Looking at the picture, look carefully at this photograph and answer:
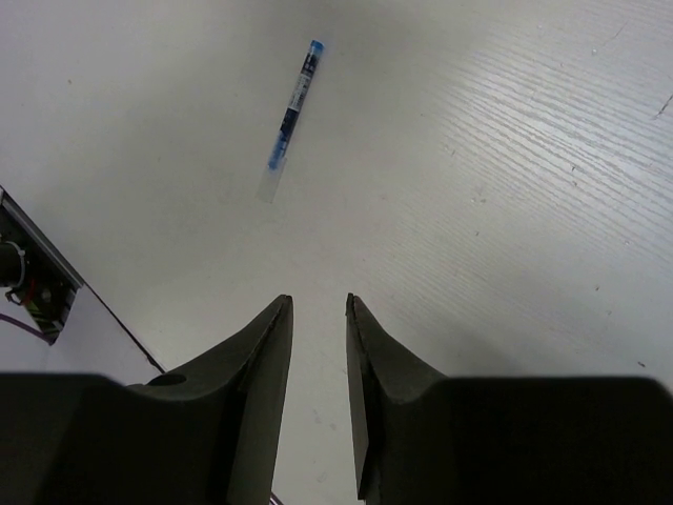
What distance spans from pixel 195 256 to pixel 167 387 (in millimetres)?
382

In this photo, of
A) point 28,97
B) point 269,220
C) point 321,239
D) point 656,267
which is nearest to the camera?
point 656,267

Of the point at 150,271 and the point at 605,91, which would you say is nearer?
the point at 605,91

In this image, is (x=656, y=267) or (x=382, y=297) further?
(x=382, y=297)

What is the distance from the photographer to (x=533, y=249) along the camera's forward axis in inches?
10.87

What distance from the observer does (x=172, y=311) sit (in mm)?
454

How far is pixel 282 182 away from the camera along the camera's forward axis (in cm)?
37.1

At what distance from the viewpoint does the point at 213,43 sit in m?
0.400

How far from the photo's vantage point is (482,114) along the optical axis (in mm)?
286

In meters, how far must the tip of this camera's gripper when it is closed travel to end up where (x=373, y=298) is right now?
0.190

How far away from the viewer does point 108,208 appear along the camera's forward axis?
0.498m

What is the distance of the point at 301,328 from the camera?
37.2cm

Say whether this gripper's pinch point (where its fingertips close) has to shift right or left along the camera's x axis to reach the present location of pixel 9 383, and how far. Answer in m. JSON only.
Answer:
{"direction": "left", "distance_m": 0.021}

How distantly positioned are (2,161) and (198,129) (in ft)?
1.381

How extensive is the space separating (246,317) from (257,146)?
163 mm

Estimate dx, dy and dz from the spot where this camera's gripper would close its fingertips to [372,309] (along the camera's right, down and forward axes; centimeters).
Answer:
(3.6, 2.5, 18.7)

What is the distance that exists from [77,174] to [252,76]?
0.302 metres

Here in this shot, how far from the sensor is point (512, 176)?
27.9 cm

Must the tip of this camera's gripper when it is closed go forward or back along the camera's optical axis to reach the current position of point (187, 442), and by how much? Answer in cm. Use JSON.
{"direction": "back", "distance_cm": 9.6}

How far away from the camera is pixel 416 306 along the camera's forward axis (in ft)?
1.044

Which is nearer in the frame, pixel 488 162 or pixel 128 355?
pixel 488 162

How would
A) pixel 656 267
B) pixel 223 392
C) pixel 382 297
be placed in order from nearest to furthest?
pixel 223 392 < pixel 656 267 < pixel 382 297

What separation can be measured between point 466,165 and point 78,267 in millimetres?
503

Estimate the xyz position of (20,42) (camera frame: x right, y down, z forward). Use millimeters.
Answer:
(-444, -303, 573)

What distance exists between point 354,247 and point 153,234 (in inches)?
9.95

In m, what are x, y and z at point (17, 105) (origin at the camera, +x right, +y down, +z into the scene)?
(-0.462, -0.221, 0.589)

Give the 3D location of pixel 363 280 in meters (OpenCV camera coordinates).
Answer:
(0.022, 0.018, 0.339)
